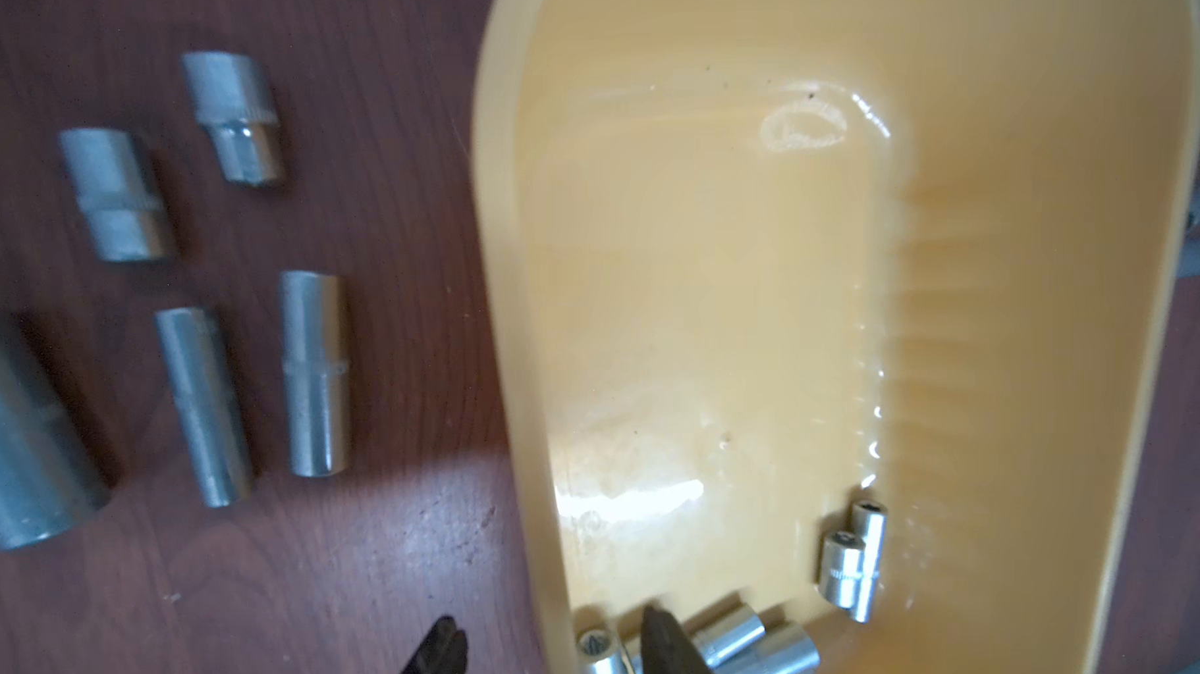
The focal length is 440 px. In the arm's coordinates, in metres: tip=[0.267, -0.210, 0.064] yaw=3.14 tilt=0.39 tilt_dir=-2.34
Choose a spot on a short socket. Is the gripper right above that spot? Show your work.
Short socket: pixel (109, 165)
Where the gripper would land: (560, 622)
Gap right in the picture ≈ -0.087 m
Gap up in the picture ≈ 0.091 m
Picture right, in the arm's axes = (cos(yaw), sin(yaw)) = (cos(3.14), sin(3.14)) = (-1.000, 0.002)
Picture up, in the arm's axes = (-sin(yaw), cos(yaw)) = (-0.002, -1.000)
Move = gap right × picture right + gap up × picture up = -0.087 × (-1.000, 0.002) + 0.091 × (-0.002, -1.000) = (0.087, -0.091) m
New position = tip + move = (0.267, -0.210) + (0.087, -0.091) = (0.354, -0.301) m
Distance to move = √(0.087² + (-0.091)²) = 0.126 m
Lined up (within 0.02 m)? 0.126 ≥ 0.02, so no
